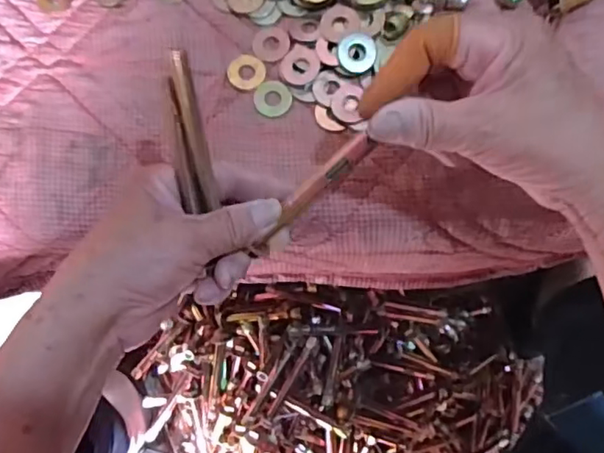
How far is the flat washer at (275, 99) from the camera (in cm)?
36.0
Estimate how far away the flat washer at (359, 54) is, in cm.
35.1
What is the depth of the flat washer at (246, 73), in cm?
36.2
